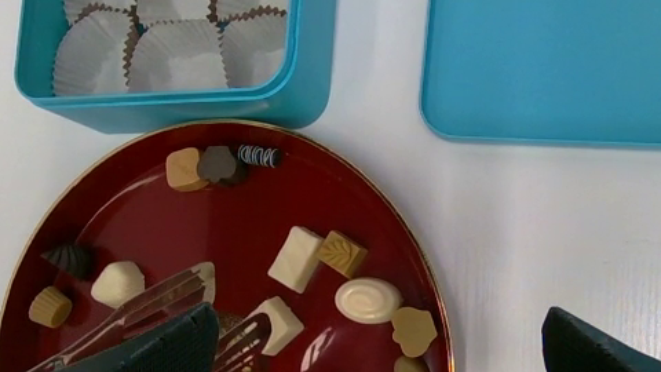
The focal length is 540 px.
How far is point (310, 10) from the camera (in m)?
0.304
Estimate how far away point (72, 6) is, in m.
0.362
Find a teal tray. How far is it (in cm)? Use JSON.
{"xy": [638, 36], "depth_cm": 29.6}
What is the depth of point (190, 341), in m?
0.130
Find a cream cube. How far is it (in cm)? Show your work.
Position in the image: (295, 263)
Edge pixels: (284, 284), (312, 233)
Apparent size = √((312 - 284)² + (284 - 233)²) = 58 px
True size ≈ 3.4 cm
Depth = focal length · true size / apparent size = 540 · 3.4 / 58 = 31.7 cm
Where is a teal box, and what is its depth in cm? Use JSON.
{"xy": [292, 98], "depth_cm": 30.5}
